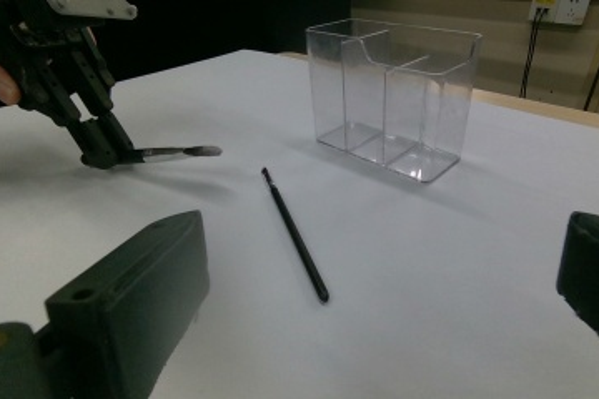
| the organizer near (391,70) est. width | 13.2 cm |
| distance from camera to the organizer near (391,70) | 25.0 cm |
